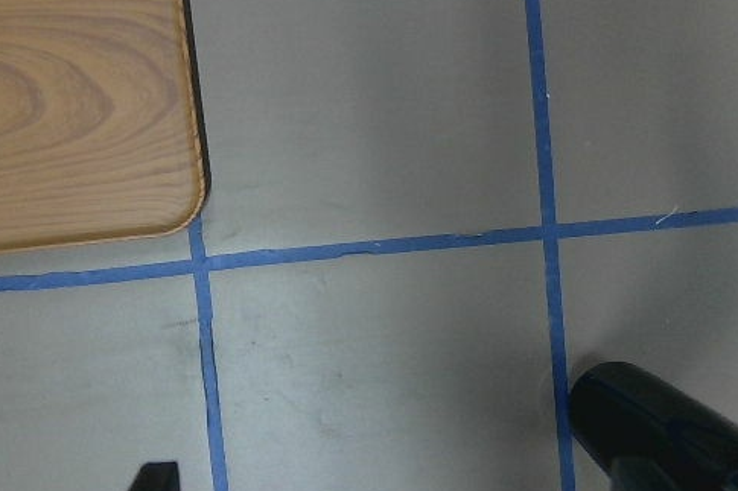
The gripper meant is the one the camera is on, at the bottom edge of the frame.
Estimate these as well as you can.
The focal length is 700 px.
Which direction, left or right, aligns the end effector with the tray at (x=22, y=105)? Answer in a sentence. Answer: For the tray, it's left.
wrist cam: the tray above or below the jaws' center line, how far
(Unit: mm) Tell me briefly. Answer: Should be 103 mm up.
